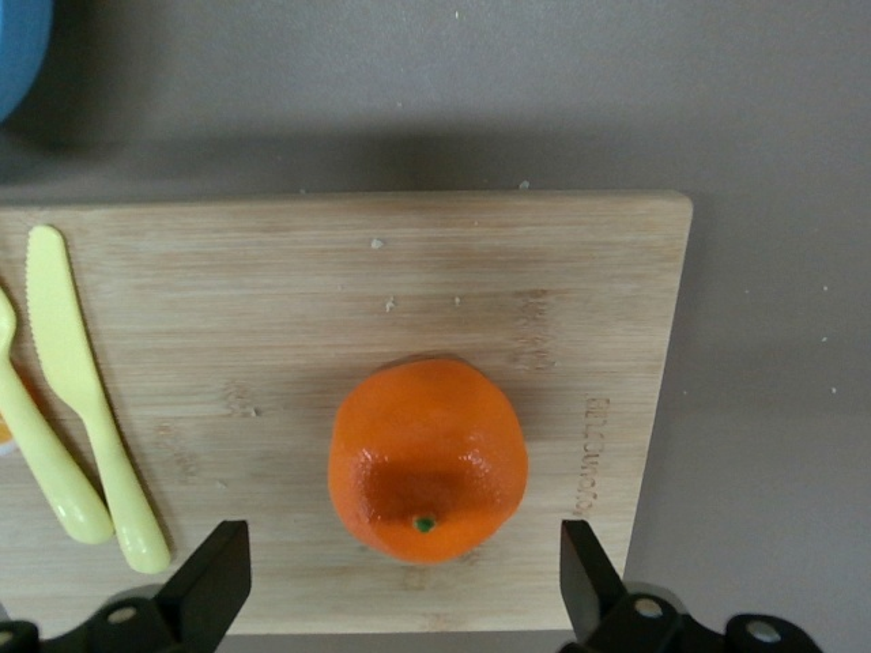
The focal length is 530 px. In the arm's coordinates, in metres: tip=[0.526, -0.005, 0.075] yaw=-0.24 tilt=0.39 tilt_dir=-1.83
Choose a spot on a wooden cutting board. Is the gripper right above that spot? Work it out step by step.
Wooden cutting board: pixel (237, 316)
Going straight down, the gripper lands at: (408, 507)
Error right in the image: about -0.068 m
Error up in the image: about 0.042 m
Image right, in the arm's axes = (cos(yaw), sin(yaw)) = (cos(-0.24), sin(-0.24)) = (0.971, -0.238)
Image up, in the arm's axes = (-sin(yaw), cos(yaw)) = (0.238, 0.971)
Move = error right * image right + error up * image up = -0.068 * (0.971, -0.238) + 0.042 * (0.238, 0.971) = (-0.056, 0.057) m
New position = tip + move = (0.526, -0.005) + (-0.056, 0.057) = (0.470, 0.052) m
Distance to move = sqrt((-0.056)^2 + 0.057^2) = 0.080 m
Lined up (within 0.02 m)? 0.080 >= 0.02, so no
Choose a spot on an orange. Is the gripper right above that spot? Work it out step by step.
Orange: pixel (428, 452)
Going straight down, the gripper lands at: (408, 507)
Error right in the image: about 0.007 m
Error up in the image: about 0.018 m
Image right, in the arm's axes = (cos(yaw), sin(yaw)) = (cos(-0.24), sin(-0.24)) = (0.971, -0.238)
Image up, in the arm's axes = (-sin(yaw), cos(yaw)) = (0.238, 0.971)
Move = error right * image right + error up * image up = 0.007 * (0.971, -0.238) + 0.018 * (0.238, 0.971) = (0.011, 0.016) m
New position = tip + move = (0.526, -0.005) + (0.011, 0.016) = (0.537, 0.011) m
Distance to move = sqrt(0.011^2 + 0.016^2) = 0.019 m
Lined up (within 0.02 m)? 0.019 < 0.02, so yes
